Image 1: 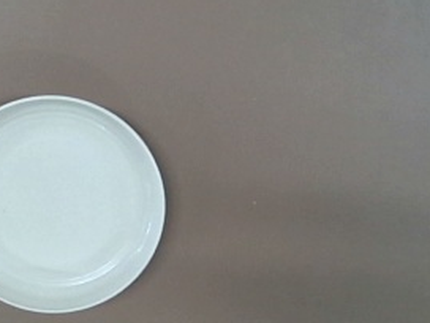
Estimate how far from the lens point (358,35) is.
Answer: I'd say 0.561 m.
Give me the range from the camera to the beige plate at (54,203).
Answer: It's 0.547 m away.
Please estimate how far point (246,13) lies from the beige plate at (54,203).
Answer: Around 0.241 m.
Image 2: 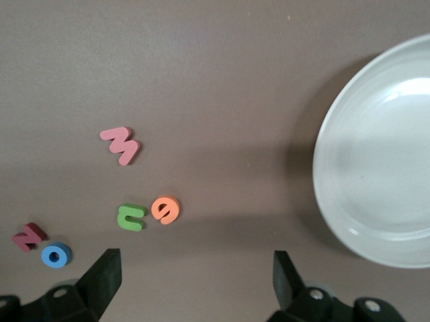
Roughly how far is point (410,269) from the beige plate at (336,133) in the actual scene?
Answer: It comes to 0.168 m.
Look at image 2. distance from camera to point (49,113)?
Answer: It's roughly 0.235 m from the lens.
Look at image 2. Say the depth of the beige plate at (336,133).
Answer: Roughly 0.224 m from the viewpoint.
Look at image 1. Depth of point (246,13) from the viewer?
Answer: Somewhere near 0.543 m.
